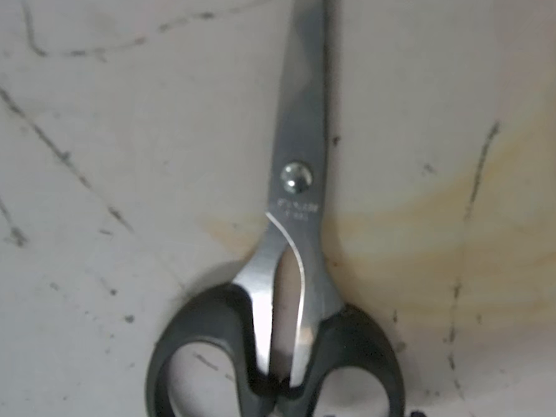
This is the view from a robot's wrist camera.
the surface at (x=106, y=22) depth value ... 8 cm
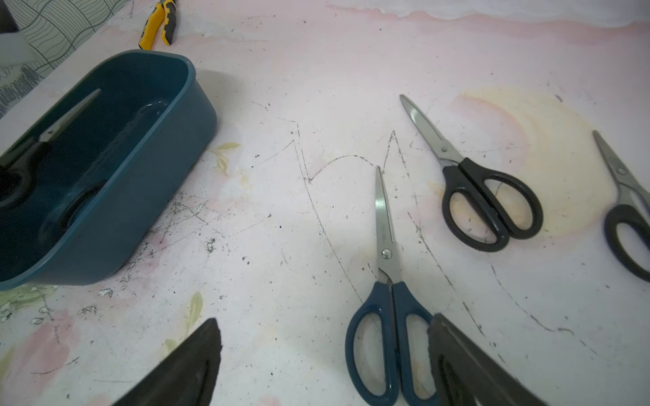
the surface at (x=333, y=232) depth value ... 20 cm
